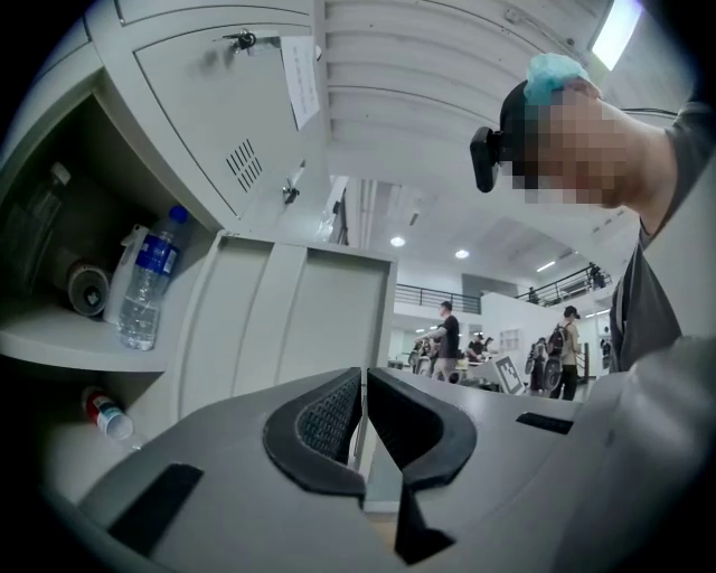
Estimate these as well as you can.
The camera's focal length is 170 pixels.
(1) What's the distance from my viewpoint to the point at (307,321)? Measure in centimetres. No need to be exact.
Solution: About 18 centimetres
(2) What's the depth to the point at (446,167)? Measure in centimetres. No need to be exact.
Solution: About 127 centimetres
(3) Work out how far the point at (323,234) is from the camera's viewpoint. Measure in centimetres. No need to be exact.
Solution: About 97 centimetres
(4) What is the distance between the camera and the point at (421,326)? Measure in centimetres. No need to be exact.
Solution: About 646 centimetres
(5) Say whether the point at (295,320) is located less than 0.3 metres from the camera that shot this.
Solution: Yes
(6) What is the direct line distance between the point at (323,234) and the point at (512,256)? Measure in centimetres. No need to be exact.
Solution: About 706 centimetres
